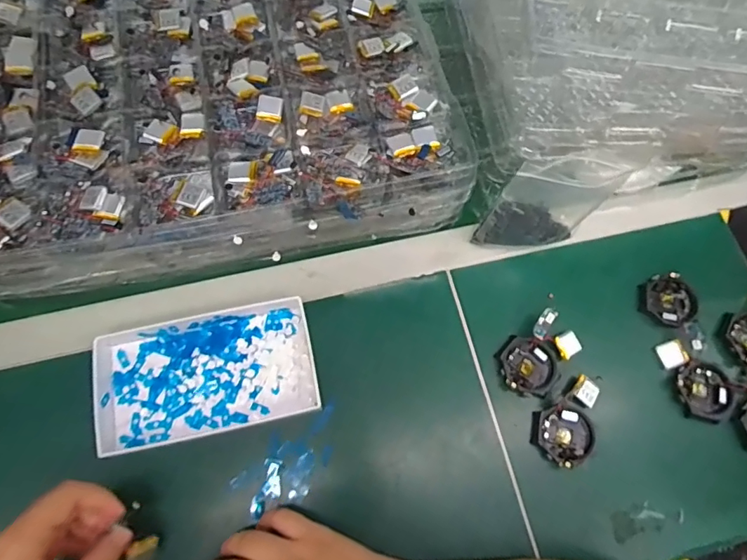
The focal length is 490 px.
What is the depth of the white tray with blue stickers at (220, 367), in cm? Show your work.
Opposite edges: (93, 402), (314, 355)
Actual size ≈ 19.2 cm
Size in the image = √((314 − 93)² + (402 − 355)²) = 226 px
Distance from the camera = focal length × actual size ÷ size in the image = 490 × 19.2 ÷ 226 = 41.6 cm
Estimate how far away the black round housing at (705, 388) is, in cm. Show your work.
Opposite edges: (705, 362), (706, 421)
Actual size ≈ 5.3 cm
Size in the image = √((706 − 705)² + (421 − 362)²) = 59 px
Distance from the camera = focal length × actual size ÷ size in the image = 490 × 5.3 ÷ 59 = 44.0 cm
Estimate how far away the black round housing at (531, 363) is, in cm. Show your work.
Opposite edges: (526, 336), (526, 395)
Actual size ≈ 5.3 cm
Size in the image = 395 − 336 = 59 px
Distance from the camera = focal length × actual size ÷ size in the image = 490 × 5.3 ÷ 59 = 44.0 cm
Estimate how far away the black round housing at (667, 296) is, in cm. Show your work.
Opposite edges: (672, 271), (672, 327)
Actual size ≈ 5.3 cm
Size in the image = 327 − 271 = 56 px
Distance from the camera = focal length × actual size ÷ size in the image = 490 × 5.3 ÷ 56 = 46.4 cm
